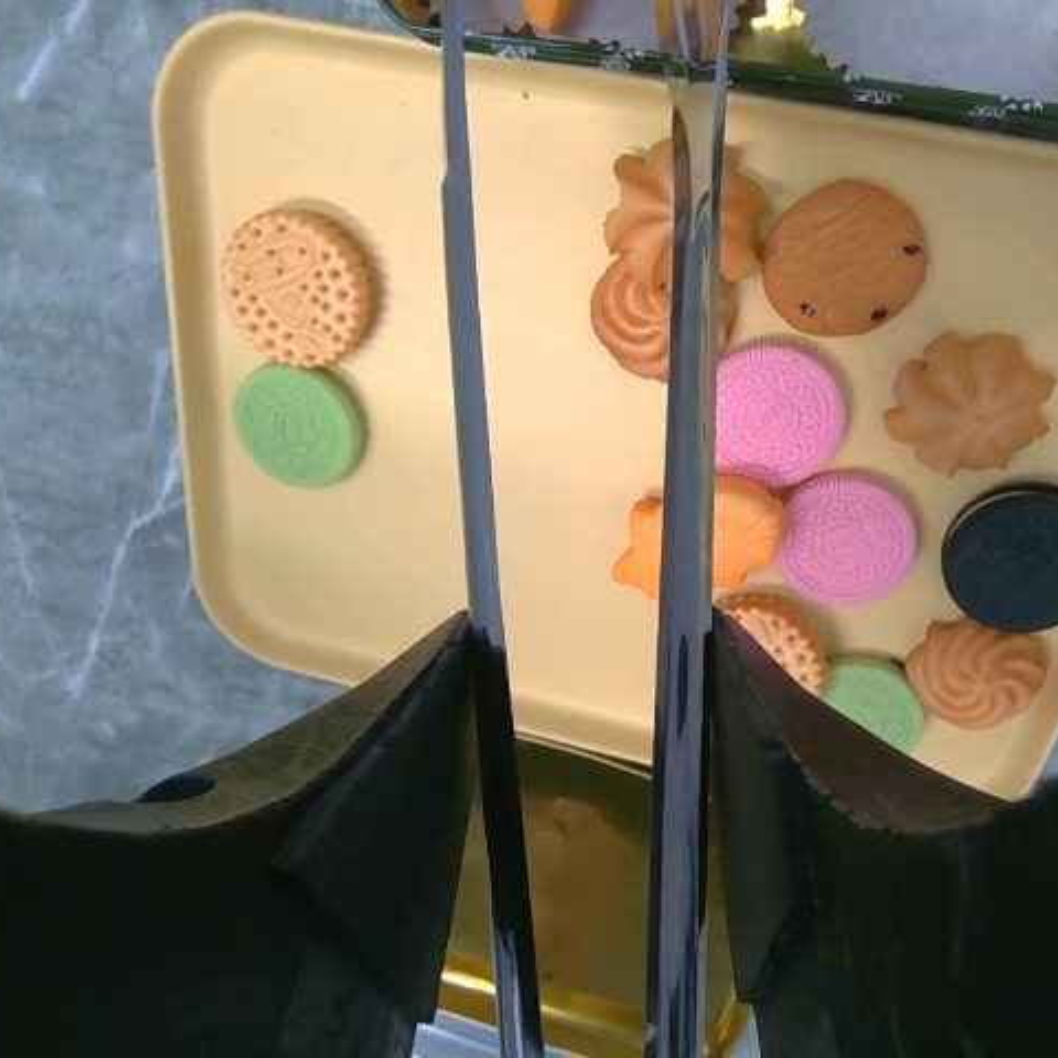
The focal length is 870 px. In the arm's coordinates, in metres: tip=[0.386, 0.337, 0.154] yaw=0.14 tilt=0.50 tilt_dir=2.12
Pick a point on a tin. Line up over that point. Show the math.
Tin: at (783, 56)
Spot straight below the gripper: (698, 413)
Gap right in the picture ~ 0.021 m
Gap up in the picture ~ 0.096 m
Picture right, in the arm's axes = (cos(yaw), sin(yaw)) = (cos(0.14), sin(0.14)) = (0.990, 0.140)
Picture up, in the arm's axes = (-sin(yaw), cos(yaw)) = (-0.140, 0.990)
Move = gap right * picture right + gap up * picture up = 0.021 * (0.990, 0.140) + 0.096 * (-0.140, 0.990) = (0.007, 0.098) m
New position = tip + move = (0.386, 0.337) + (0.007, 0.098) = (0.393, 0.435) m
Distance to move = sqrt(0.007**2 + 0.098**2) = 0.098 m
Already lined up (within 0.02 m)? 0.098 >= 0.02, so no
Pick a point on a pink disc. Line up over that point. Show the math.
Pink disc: at (779, 411)
Spot straight below the gripper: (698, 413)
Gap right in the picture ~ 0.025 m
Gap up in the picture ~ 0.005 m
Picture right, in the arm's axes = (cos(yaw), sin(yaw)) = (cos(0.14), sin(0.14)) = (0.990, 0.140)
Picture up, in the arm's axes = (-sin(yaw), cos(yaw)) = (-0.140, 0.990)
Move = gap right * picture right + gap up * picture up = 0.025 * (0.990, 0.140) + 0.005 * (-0.140, 0.990) = (0.024, 0.008) m
New position = tip + move = (0.386, 0.337) + (0.024, 0.008) = (0.410, 0.345) m
Distance to move = sqrt(0.024**2 + 0.008**2) = 0.025 m
Already lined up (within 0.02 m)? 0.025 >= 0.02, so no
